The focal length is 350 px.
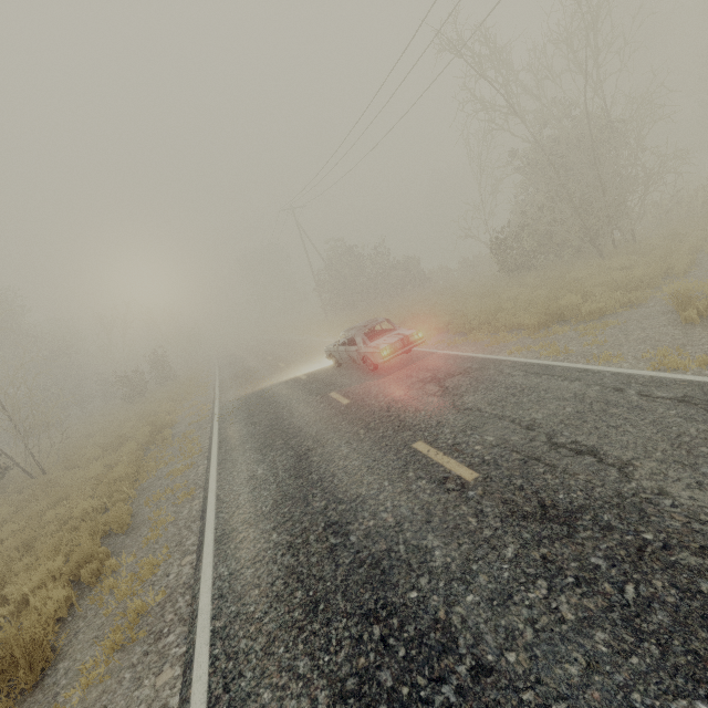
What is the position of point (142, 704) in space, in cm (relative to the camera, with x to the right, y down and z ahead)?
(-216, 356, 360)

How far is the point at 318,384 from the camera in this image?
1226 centimetres

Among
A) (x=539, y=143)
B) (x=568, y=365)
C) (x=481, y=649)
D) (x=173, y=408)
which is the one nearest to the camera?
(x=481, y=649)

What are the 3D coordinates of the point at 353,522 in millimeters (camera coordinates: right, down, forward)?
(-7, 2230, 4680)

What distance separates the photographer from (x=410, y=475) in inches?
205

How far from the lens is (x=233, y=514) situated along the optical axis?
614 cm

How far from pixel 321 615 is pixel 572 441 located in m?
3.67

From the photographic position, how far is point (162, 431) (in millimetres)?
14445

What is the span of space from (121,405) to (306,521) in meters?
29.9

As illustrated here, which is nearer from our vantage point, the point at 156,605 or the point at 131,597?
the point at 156,605

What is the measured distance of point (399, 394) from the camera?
8523 mm

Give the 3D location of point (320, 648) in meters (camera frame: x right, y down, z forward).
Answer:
(-0.31, 2.69, 3.23)

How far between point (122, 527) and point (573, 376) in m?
9.48

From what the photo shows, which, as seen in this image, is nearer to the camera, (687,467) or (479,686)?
(479,686)

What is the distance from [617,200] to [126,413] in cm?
2994

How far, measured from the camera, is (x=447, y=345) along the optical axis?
12094 mm

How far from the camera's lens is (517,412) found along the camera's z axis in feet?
19.2

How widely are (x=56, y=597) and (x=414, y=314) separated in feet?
49.6

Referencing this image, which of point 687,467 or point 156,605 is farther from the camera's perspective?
point 156,605

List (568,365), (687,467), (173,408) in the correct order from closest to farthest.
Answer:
(687,467) → (568,365) → (173,408)

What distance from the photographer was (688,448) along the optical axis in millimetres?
3855
